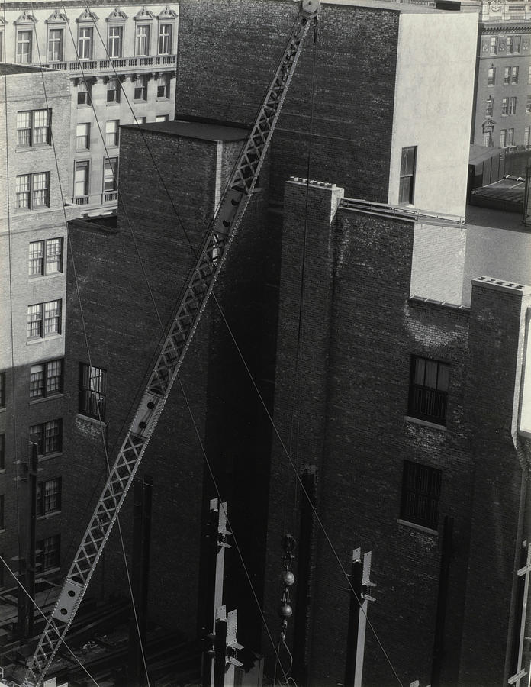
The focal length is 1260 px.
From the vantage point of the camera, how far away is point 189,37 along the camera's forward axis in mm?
44906

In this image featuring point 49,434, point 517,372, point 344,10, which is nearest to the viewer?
point 517,372

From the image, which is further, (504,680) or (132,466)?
(132,466)

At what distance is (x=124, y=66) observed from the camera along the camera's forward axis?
78.6 meters

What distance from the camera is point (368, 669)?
40.3 meters

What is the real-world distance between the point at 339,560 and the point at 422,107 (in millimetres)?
14992

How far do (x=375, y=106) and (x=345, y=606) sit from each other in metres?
16.0

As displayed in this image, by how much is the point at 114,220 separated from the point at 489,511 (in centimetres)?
1926

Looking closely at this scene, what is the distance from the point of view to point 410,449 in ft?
125

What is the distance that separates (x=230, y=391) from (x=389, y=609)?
9.63m

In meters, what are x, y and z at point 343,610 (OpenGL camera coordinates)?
(2.50, -8.51, -40.31)

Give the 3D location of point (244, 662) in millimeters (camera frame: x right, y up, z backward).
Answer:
(-715, -10856, -43031)

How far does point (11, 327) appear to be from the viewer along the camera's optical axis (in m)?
51.2

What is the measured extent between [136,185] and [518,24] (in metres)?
32.9

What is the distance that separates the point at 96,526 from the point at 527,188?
18.8 metres

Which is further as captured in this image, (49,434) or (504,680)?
(49,434)

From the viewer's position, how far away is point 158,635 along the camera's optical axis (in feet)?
150

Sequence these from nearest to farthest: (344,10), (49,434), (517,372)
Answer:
(517,372) → (344,10) → (49,434)

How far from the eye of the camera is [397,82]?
3991 cm

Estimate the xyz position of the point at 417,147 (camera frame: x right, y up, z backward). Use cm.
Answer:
(503, 646, -4169)

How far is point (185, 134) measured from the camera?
137 ft

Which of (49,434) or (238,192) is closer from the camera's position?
(238,192)

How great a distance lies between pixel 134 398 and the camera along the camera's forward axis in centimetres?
4491
